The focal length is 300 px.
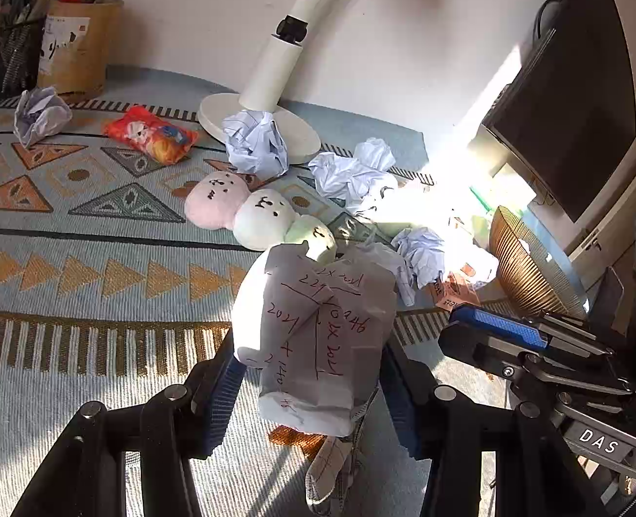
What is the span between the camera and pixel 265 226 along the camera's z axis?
0.192 m

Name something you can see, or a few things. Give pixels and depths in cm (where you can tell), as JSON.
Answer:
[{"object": "red snack bag", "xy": [150, 139], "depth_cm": 20.3}, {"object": "crumpled paper ball", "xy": [317, 331], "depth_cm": 8.7}, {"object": "plaid cloth", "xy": [331, 474], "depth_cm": 11.1}, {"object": "three-ball plush toy", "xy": [258, 214], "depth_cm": 19.2}, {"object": "patterned rug", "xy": [67, 273], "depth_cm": 12.5}, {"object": "pen holder", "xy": [77, 47]}]

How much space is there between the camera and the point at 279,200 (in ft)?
0.672

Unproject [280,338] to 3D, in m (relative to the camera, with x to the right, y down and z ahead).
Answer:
(-0.011, 0.024, 0.087)

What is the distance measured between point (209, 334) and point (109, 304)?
5.8 cm

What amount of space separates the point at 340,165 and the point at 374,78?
0.247 m

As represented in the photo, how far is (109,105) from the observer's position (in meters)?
0.239

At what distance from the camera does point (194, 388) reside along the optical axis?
3.02 inches

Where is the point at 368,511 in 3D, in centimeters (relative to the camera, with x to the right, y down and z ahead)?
(2.8, 13.5, 11.7)

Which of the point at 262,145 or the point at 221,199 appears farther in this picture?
the point at 262,145

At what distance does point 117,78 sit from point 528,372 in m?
0.484

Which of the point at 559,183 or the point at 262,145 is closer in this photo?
the point at 262,145

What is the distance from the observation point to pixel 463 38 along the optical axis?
14.95 inches

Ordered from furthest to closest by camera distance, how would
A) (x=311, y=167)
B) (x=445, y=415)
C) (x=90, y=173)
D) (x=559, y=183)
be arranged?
(x=559, y=183), (x=311, y=167), (x=90, y=173), (x=445, y=415)

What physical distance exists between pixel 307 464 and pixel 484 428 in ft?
0.325

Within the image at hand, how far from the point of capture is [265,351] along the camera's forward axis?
8.7 cm

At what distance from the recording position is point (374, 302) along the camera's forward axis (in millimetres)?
97

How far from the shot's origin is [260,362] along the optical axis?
8.8 centimetres
